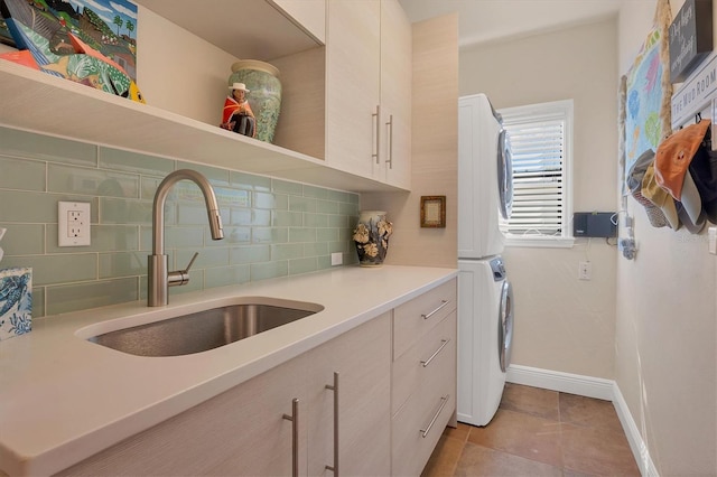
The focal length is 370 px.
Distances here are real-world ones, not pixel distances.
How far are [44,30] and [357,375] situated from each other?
110 centimetres

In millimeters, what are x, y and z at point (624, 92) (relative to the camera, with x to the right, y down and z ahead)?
(1638, -900, 2262)

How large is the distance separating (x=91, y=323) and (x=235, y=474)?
52cm

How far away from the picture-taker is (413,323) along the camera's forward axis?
140cm

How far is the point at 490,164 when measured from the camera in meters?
2.16

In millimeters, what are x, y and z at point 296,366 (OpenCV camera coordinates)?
(-127, 262, 749)

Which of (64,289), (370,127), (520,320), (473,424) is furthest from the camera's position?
(520,320)

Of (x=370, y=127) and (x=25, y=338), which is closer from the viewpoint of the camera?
(x=25, y=338)

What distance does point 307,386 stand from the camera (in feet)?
2.56

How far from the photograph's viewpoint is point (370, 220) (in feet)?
6.87

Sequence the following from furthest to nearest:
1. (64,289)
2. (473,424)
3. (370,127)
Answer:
(473,424) > (370,127) > (64,289)

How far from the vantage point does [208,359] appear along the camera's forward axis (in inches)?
24.8

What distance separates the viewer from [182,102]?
3.96ft

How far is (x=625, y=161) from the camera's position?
2.22m

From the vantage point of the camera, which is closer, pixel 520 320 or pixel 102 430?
pixel 102 430

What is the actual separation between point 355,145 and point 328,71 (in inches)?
12.4

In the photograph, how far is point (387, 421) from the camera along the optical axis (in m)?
1.17

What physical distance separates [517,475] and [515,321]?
1.28 m

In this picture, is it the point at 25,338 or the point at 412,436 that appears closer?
the point at 25,338

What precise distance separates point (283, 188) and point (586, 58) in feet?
8.03

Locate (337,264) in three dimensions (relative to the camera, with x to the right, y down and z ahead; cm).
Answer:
(-12, 15, 209)

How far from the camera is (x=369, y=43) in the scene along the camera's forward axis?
5.49ft

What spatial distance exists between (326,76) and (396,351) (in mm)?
1017
